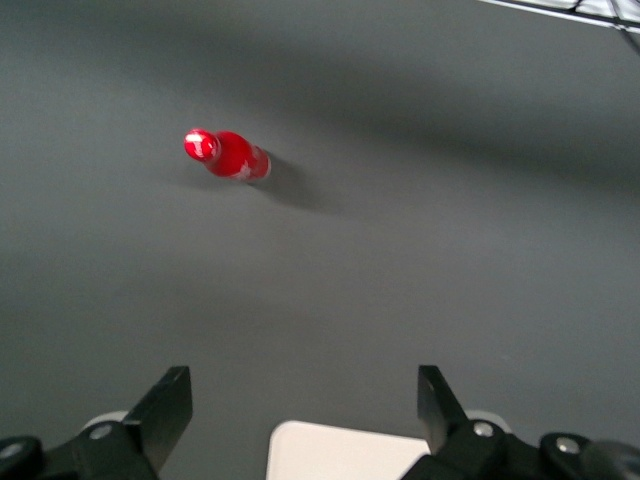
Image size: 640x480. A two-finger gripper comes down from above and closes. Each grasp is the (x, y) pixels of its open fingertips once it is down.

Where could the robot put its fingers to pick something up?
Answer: [[171, 159], [236, 119]]

